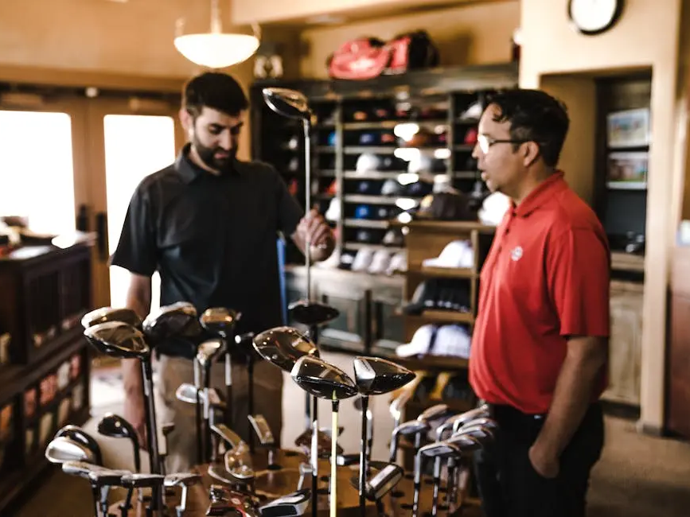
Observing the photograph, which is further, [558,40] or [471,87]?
[471,87]

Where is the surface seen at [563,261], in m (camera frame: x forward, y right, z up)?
(1.99, 0.58, -0.01)

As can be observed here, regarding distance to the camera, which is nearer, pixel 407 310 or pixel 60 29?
pixel 407 310

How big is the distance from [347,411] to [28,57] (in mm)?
3753

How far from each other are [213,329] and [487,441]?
2.73 ft

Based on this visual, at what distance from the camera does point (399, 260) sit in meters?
6.60

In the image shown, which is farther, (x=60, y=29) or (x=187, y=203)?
(x=60, y=29)

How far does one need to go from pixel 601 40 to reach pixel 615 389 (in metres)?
2.31

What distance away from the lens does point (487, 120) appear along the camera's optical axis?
2225 millimetres

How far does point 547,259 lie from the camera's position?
6.67 feet

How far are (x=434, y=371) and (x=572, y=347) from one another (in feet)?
6.45

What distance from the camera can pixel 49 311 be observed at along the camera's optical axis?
4.21m

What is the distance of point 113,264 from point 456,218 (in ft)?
6.49

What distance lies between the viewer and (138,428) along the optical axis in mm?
2332

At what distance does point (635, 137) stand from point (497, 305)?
3.94 metres

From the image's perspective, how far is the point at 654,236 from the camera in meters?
4.67

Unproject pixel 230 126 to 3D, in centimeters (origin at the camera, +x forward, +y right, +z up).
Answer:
(246, -37, 43)

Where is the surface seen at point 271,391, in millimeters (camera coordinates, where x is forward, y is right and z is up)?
(2621, -255, -464)

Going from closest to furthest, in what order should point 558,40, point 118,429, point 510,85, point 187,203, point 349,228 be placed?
1. point 118,429
2. point 187,203
3. point 558,40
4. point 510,85
5. point 349,228

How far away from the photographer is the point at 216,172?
8.33 feet

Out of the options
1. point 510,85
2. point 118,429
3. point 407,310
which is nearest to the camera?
point 118,429

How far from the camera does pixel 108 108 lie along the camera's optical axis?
673 centimetres

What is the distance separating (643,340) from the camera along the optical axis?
187 inches
